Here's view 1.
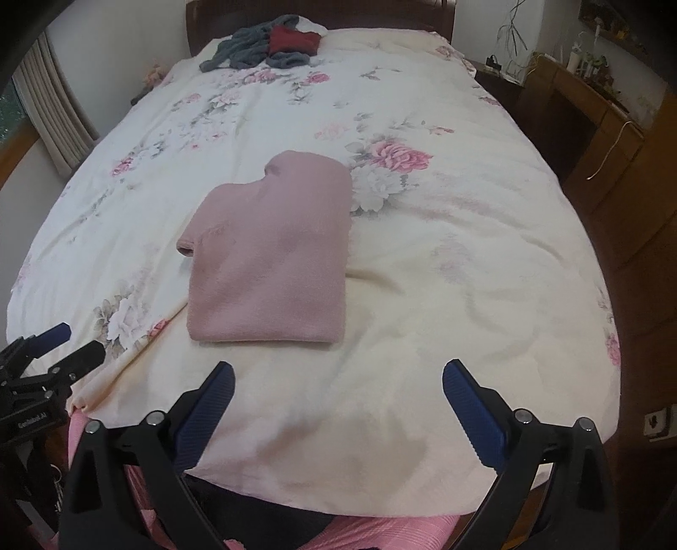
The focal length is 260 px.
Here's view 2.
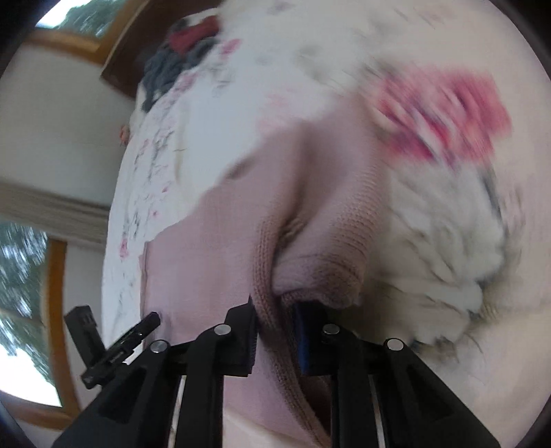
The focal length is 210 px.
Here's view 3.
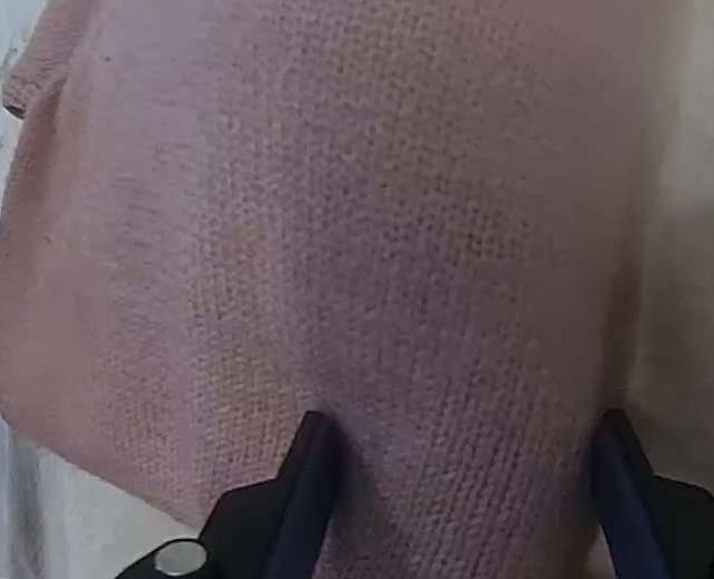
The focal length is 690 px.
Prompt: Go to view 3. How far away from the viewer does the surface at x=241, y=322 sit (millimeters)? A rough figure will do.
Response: ~116mm

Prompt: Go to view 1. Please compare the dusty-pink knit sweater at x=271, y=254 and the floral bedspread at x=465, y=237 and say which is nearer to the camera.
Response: The dusty-pink knit sweater

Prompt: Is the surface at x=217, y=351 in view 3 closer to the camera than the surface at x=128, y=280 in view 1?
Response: Yes

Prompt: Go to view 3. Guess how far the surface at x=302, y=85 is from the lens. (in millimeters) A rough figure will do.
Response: ~104mm

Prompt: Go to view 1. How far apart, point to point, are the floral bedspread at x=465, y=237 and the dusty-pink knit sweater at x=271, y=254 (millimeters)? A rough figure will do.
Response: ~273mm

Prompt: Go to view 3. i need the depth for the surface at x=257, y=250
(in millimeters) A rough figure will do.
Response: ~112mm

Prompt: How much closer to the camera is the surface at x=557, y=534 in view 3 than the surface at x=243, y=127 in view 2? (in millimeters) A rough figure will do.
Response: 165mm

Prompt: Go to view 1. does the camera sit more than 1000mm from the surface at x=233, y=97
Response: No

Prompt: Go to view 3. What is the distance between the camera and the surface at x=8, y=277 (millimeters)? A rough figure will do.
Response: ~177mm

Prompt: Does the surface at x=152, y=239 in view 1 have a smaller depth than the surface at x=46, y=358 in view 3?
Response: No

